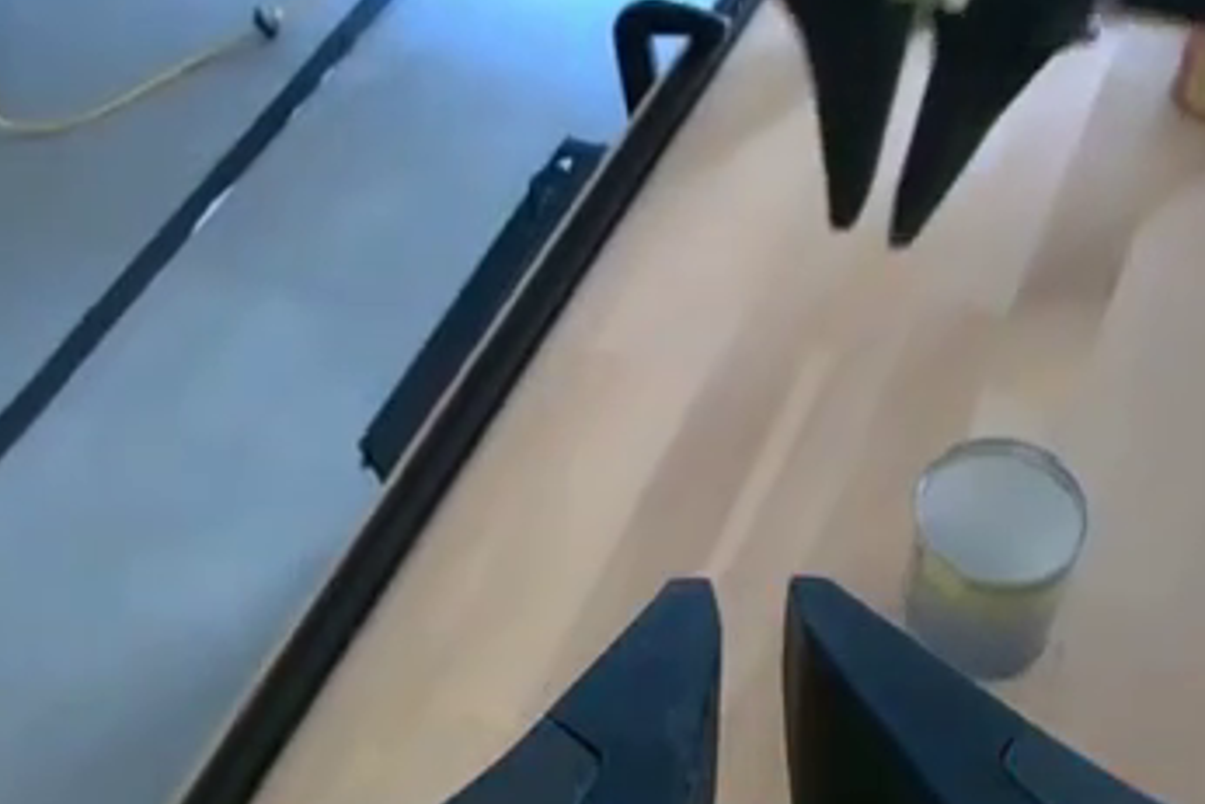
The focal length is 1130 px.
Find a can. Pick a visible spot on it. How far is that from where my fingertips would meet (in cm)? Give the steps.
Where the fingertips would meet: at (741, 626), depth ≈ 11.0 cm
Can: at (1001, 509), depth ≈ 43.7 cm
Ahead = object depth − fingertip depth = 43.7 − 11.0 = 32.7 cm
Right of the fingertips ≈ 13.1 cm
Down from the fingertips ≈ 1.2 cm
Total distance = √(ahead² + right² + down²) = √(32.7² + 13.1² + 1.2²) = 35.2 cm
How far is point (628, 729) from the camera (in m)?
0.072
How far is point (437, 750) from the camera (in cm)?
52.6
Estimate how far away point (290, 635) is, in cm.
55.6
